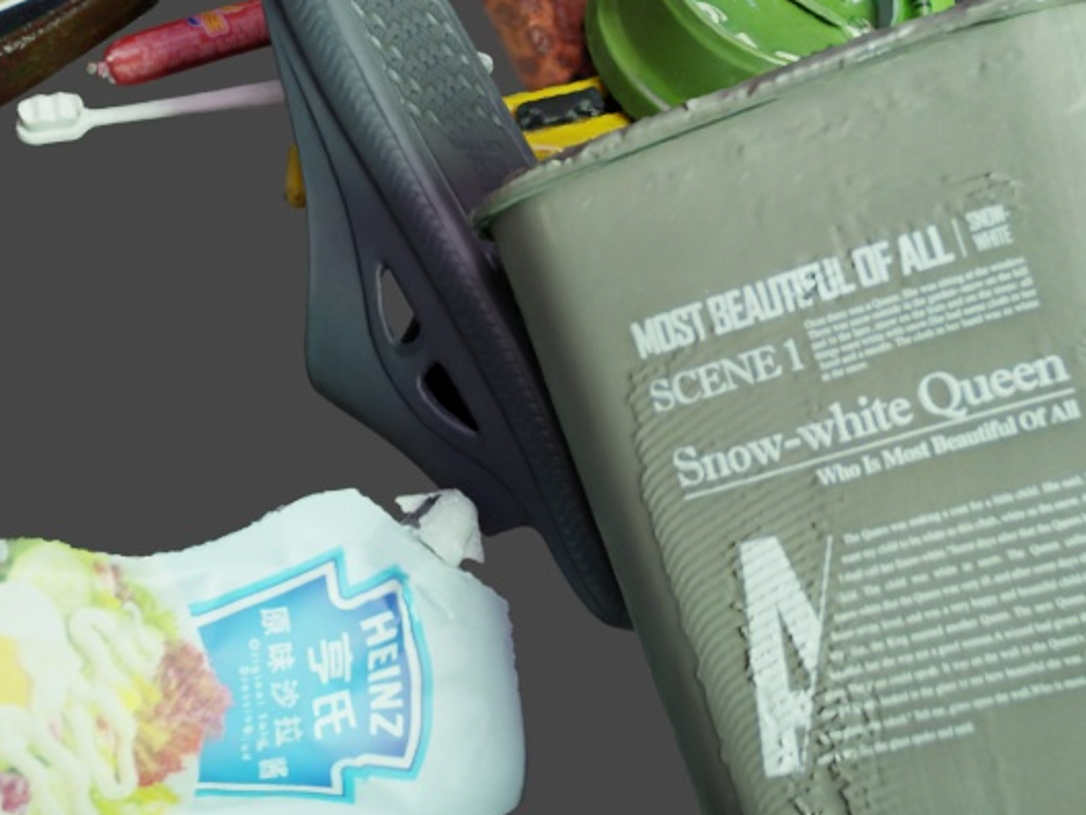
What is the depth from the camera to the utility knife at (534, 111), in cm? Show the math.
Opposite edges: (285, 177), (618, 107)
True size across the line of sight ≈ 12.6 cm
Size in pixels = √((618 − 285)² + (177 − 107)²) = 340 px
Focal length ≈ 1880 px
Depth = focal length × true size / size in pixels = 1880 × 12.6 / 340 = 69.7 cm
